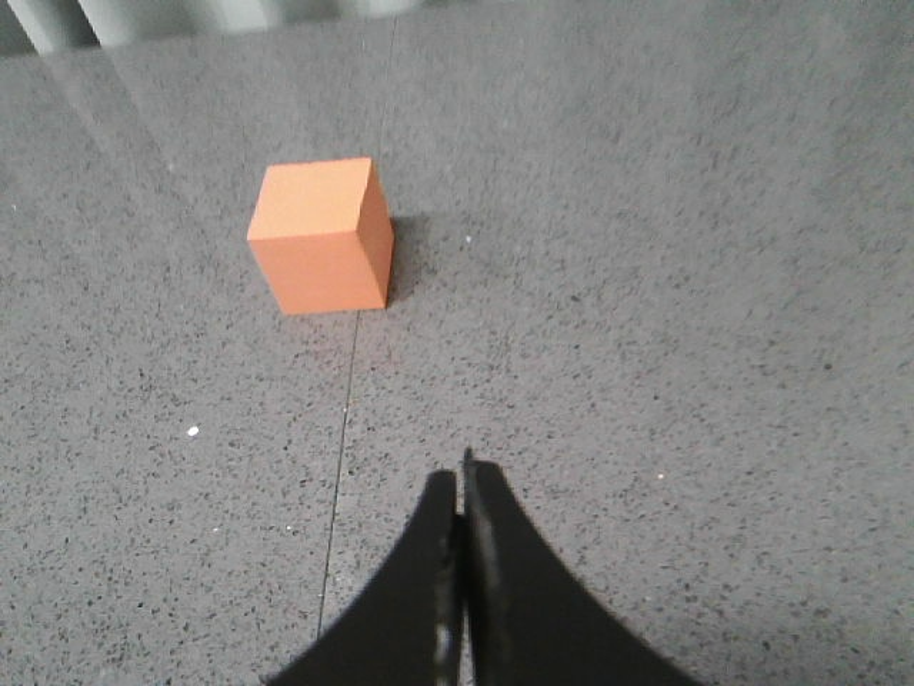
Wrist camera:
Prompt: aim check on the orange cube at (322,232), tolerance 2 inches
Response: No

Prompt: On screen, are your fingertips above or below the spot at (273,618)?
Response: Above

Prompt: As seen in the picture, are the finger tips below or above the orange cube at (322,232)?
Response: Below

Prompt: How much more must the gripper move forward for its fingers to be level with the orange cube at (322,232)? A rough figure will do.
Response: Roughly 0.26 metres

